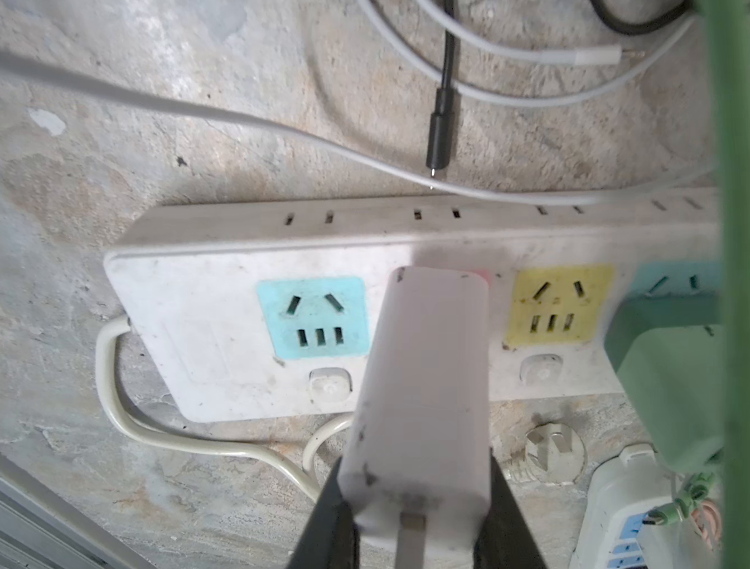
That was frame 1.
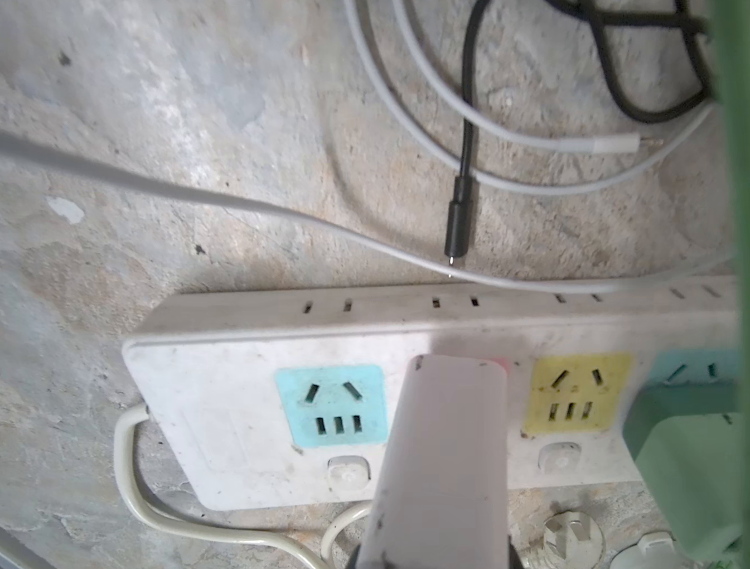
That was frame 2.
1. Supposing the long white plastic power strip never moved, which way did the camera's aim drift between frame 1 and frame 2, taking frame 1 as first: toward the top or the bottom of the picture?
The top.
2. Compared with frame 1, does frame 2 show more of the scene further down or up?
Up.
